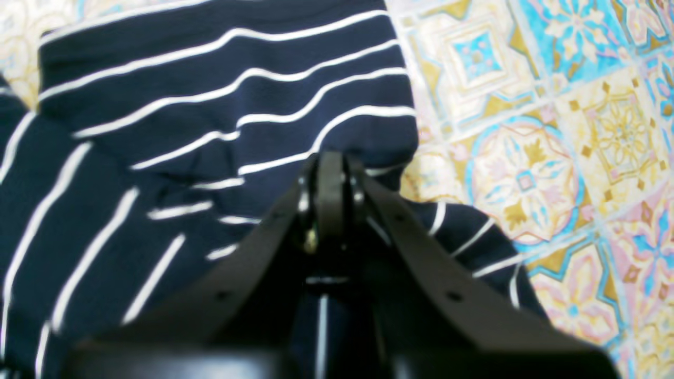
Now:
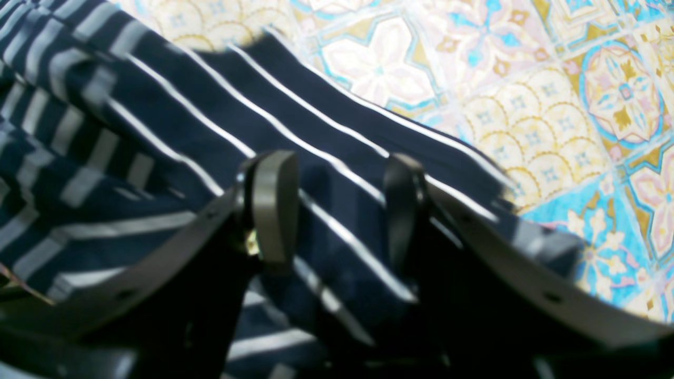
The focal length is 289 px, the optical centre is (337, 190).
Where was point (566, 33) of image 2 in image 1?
[458, 108]
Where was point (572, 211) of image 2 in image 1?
hidden
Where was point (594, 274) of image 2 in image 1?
out of view
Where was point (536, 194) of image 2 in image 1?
hidden
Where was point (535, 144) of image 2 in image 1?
hidden
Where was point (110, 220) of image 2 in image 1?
out of view
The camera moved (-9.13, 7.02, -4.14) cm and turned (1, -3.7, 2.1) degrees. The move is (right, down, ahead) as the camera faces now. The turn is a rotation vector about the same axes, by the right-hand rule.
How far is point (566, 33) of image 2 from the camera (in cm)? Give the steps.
Same point in image 1: (458, 108)
Lens distortion: small
Corrected for the turn = (458, 108) rotated by (-1, 3.7, -2.1) degrees = (477, 106)
Disparity in x = 477 - 566 = -89 px
Pixels from centre = 477 - 337 = 140 px
Depth = (focal length * move right - pixels from centre * move ahead) / disparity = (289 * (-9.13) - 140 * (-4.14)) / (-89) = (-2638.57 - (-579.6)) / (-89) = -2058.97 / (-89) = 23.1 cm
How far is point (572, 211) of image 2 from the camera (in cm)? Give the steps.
Same point in image 1: hidden, so can't triangulate
Depth ≈ 20.5 cm
